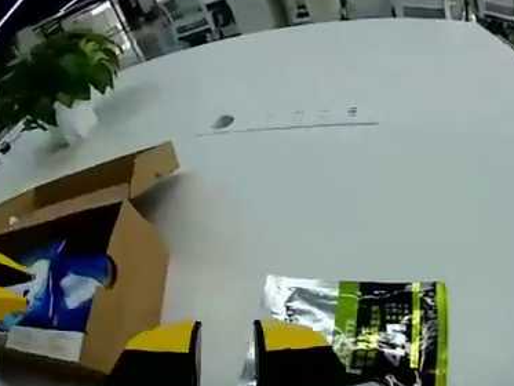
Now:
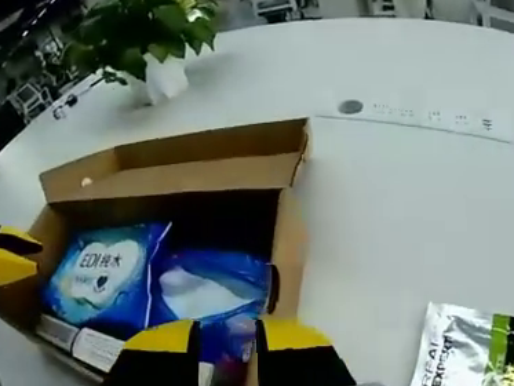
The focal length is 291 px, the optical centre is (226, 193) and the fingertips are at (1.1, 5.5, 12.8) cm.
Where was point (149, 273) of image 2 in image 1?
[50, 279]
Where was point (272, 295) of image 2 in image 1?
[111, 280]
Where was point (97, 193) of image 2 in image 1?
[17, 226]
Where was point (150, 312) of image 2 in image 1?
[53, 308]
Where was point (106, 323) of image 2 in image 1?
[28, 321]
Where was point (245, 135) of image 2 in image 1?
[123, 164]
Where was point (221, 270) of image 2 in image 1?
[96, 269]
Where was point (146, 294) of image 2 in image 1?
[49, 294]
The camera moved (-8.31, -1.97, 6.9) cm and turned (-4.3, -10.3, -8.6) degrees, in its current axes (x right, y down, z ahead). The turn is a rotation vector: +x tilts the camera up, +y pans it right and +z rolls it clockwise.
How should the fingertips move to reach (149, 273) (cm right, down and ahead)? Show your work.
Match in image 1: (50, 279)
Lens distortion: too large to triangulate
Depth ≈ 22.2 cm
Right of the camera ≈ -6.2 cm
Down from the camera ≈ 6.4 cm
From the fingertips = (right, down, depth) − fingertips = (-6.2, 6.4, 22.2) − (1.1, 5.5, 12.8) = (-7.3, 0.9, 9.4) cm
Between the fingers? no
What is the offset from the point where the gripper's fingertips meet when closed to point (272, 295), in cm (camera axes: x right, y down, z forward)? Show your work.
Match in image 1: (111, 280)
Lens distortion: too large to triangulate
Depth ≈ 15.5 cm
Right of the camera ≈ 2.6 cm
Down from the camera ≈ 5.7 cm
From the fingertips = (right, down, depth) − fingertips = (2.6, 5.7, 15.5) − (1.1, 5.5, 12.8) = (1.5, 0.2, 2.7) cm
Between the fingers? no
